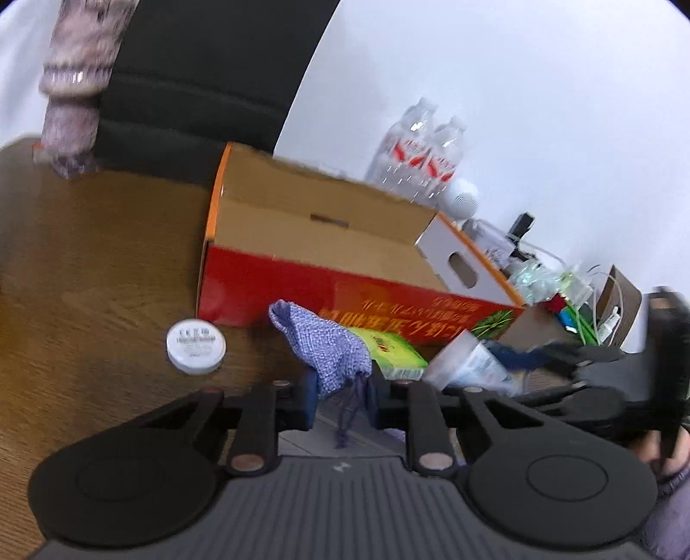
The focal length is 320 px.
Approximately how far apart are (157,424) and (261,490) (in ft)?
0.130

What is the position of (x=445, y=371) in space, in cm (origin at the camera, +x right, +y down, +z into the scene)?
(7.7, 6.2, 23.2)

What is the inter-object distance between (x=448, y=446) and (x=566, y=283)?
29.79 inches

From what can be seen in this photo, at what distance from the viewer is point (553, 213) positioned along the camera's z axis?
2.187 feet

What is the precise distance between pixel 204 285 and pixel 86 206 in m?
0.203

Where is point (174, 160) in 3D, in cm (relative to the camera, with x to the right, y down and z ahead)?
(-21.4, -16.5, 34.3)

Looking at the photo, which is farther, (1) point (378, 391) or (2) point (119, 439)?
(1) point (378, 391)

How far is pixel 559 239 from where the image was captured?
72.8 cm

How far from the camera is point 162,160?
0.338 metres

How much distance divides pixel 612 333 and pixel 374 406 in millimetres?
761

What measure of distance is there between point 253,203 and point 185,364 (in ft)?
0.849

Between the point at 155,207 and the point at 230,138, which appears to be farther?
the point at 230,138

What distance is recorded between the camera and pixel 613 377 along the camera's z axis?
6.50 inches

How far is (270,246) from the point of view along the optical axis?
1.092ft

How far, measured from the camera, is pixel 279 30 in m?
0.277

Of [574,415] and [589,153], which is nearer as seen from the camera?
[574,415]

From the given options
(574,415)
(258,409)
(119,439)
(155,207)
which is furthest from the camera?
(155,207)

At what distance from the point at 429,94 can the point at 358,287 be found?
16.35 inches

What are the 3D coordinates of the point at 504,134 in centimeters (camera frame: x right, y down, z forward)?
(31.3, -30.4, 52.0)

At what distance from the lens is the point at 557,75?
1.429 ft

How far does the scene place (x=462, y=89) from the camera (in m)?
0.455

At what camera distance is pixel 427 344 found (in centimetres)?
31.1

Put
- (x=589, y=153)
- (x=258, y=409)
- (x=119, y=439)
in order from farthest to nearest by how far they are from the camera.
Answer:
1. (x=589, y=153)
2. (x=258, y=409)
3. (x=119, y=439)
